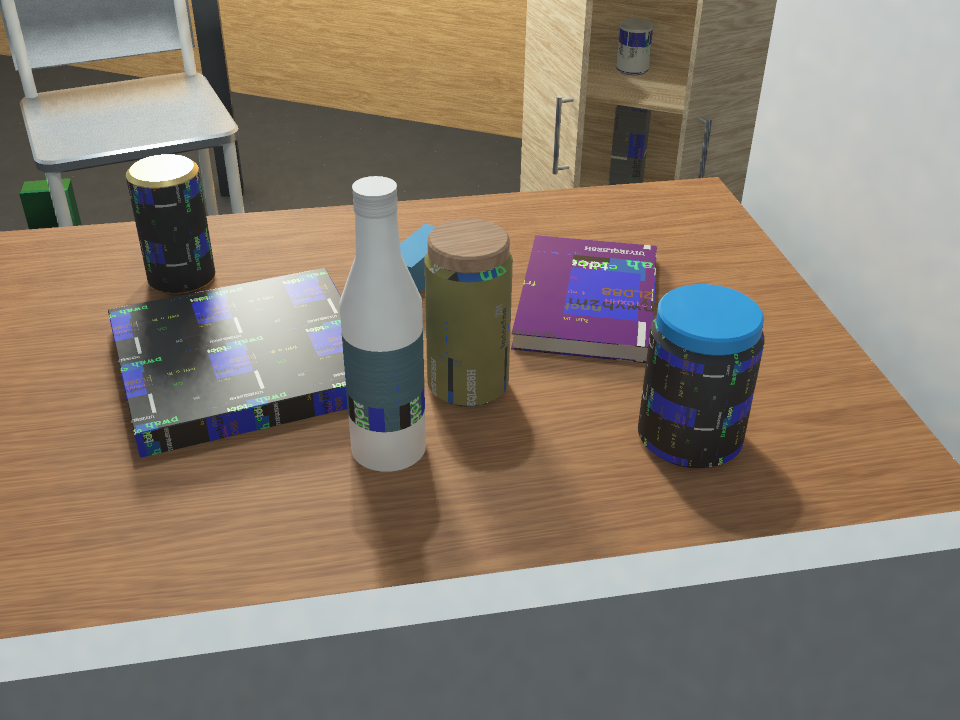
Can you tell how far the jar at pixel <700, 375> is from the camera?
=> 759 millimetres
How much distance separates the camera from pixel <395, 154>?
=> 3318 millimetres
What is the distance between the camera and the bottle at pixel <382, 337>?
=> 737 millimetres
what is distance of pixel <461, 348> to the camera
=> 836 millimetres
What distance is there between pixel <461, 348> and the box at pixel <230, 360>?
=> 205 millimetres
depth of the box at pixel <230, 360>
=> 886 millimetres
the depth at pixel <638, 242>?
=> 1110 millimetres
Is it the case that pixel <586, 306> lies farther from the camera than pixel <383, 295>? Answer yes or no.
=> yes
